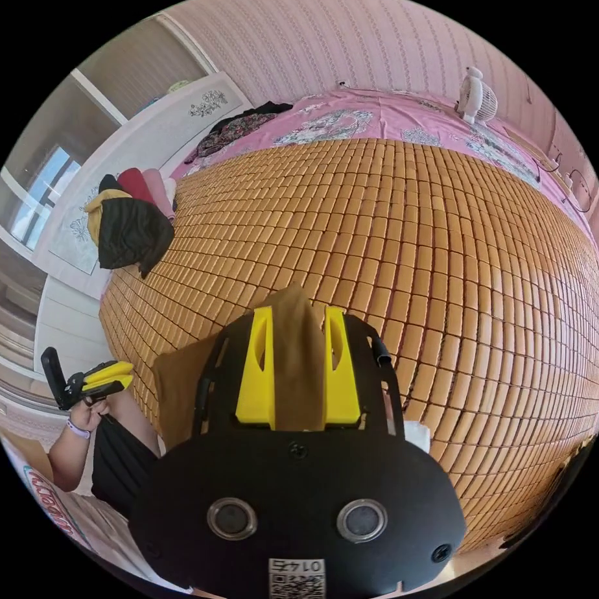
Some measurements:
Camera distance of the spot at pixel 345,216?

256 mm

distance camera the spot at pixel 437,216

207 mm

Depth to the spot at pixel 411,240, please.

209 mm

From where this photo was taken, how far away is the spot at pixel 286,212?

300 mm

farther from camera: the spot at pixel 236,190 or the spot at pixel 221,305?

the spot at pixel 236,190

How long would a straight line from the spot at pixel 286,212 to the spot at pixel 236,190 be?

202 mm

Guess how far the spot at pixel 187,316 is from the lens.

282 mm

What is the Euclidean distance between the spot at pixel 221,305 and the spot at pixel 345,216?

235 mm

